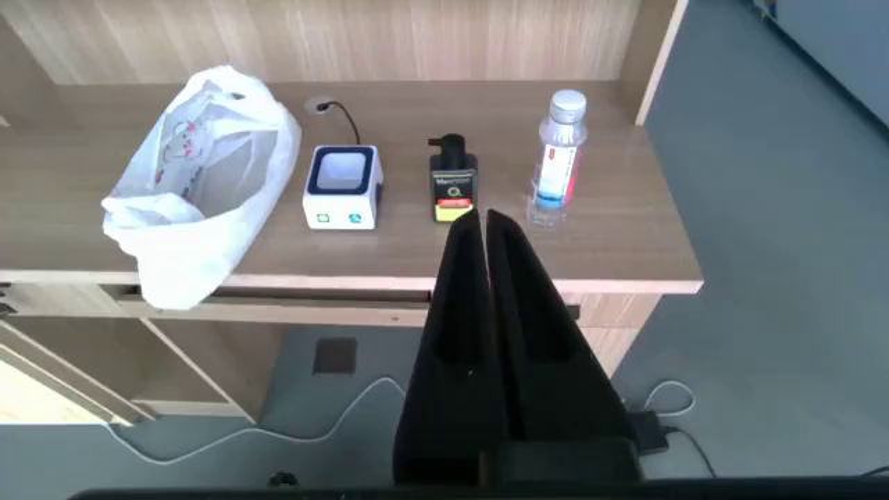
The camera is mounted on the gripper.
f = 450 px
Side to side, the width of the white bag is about 0.328 m.
